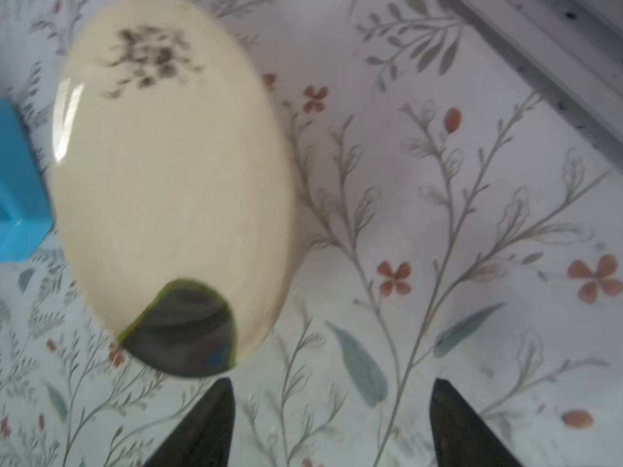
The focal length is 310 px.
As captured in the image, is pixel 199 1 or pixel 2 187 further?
pixel 2 187

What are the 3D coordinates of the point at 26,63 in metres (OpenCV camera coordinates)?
(-0.191, -0.107, 0.220)

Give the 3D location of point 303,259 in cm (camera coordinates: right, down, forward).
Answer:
(-0.3, 1.0, 13.5)

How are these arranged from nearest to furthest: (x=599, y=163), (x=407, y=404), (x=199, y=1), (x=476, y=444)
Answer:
(x=476, y=444), (x=599, y=163), (x=407, y=404), (x=199, y=1)

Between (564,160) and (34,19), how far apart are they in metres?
0.310

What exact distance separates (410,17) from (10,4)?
0.281 meters

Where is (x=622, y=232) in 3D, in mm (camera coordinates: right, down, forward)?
(94, 0, 88)

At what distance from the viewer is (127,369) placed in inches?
7.36

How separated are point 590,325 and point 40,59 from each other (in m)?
0.319

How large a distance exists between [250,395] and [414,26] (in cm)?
16.0

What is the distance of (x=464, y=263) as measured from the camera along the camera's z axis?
10.8 cm

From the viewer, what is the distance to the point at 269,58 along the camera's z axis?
13.8cm

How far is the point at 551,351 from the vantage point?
9.7 centimetres

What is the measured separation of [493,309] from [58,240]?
9.76 inches

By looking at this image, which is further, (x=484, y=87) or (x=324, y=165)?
(x=324, y=165)

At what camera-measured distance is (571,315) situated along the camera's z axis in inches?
3.72

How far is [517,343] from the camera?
0.333 ft

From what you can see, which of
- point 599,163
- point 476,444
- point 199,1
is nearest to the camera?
point 476,444

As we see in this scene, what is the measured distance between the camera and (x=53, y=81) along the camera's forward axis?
0.680 ft

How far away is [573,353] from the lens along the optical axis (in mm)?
95

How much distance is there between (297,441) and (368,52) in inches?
6.07

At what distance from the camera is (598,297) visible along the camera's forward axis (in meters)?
0.091

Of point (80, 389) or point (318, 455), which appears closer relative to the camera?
point (318, 455)
